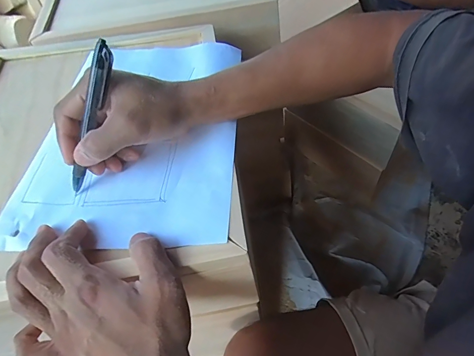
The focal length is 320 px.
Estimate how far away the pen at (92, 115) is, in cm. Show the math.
Opposite edges: (104, 39), (78, 193)
Real size parallel to the image plane ≈ 13.6 cm
Size in pixels = √((104 − 78)² + (193 − 39)²) = 156 px
Distance = focal length × real size ÷ size in pixels = 320 × 13.6 ÷ 156 = 27.9 cm
